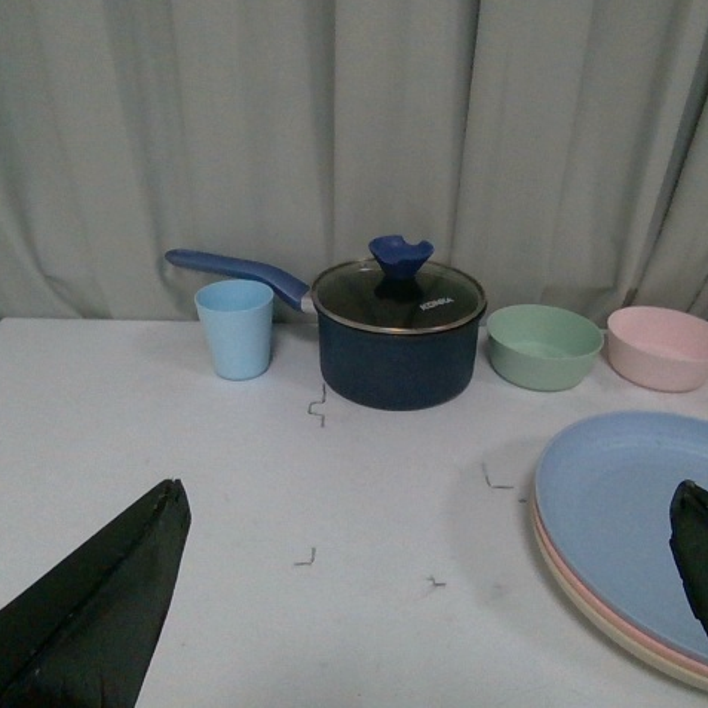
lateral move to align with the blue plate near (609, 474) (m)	right 0.187
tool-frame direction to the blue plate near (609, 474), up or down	down
